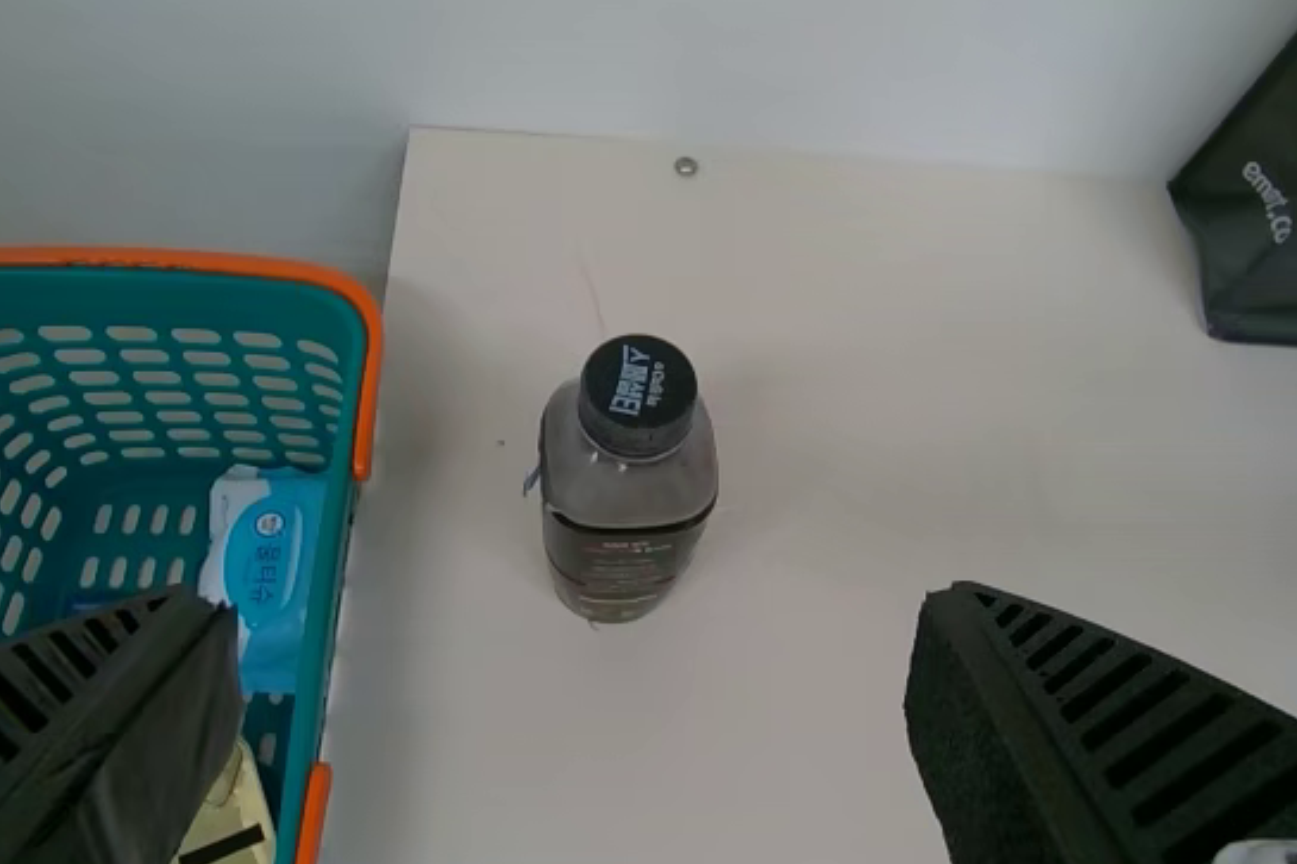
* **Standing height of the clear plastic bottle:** 6.6 in
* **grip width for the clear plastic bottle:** 2.5 in
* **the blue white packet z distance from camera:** 21.6 in
